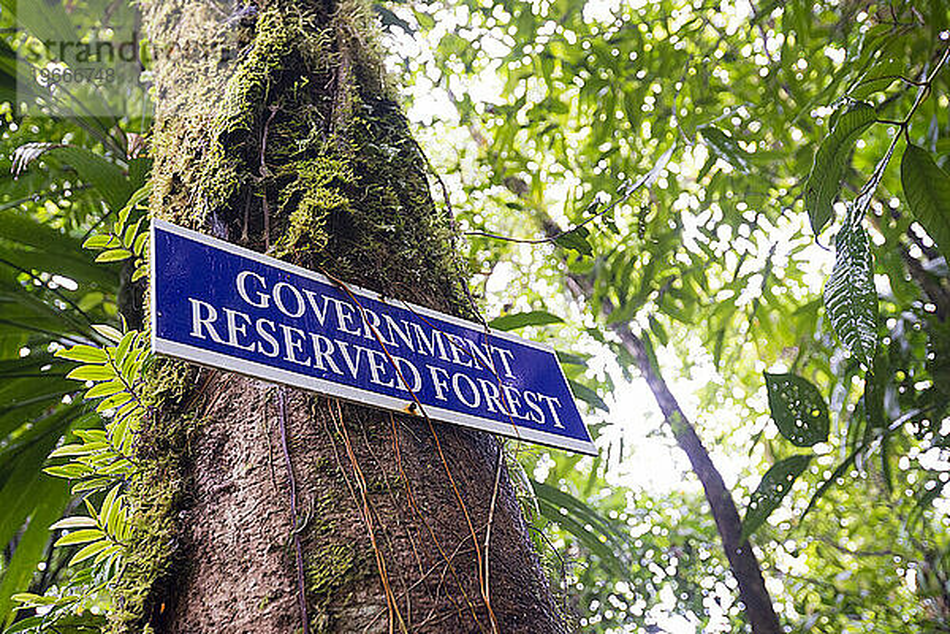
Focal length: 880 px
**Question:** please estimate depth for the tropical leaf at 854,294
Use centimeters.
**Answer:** Approx. 113.4 cm

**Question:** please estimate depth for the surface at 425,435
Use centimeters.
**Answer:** Approx. 107.9 cm

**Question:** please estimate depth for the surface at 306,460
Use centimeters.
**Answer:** Approx. 99.9 cm

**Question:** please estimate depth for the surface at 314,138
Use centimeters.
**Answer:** Approx. 131.1 cm

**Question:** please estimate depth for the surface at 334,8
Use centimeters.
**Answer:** Approx. 158.1 cm

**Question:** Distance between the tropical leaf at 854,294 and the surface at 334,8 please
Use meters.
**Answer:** Approx. 1.013 m

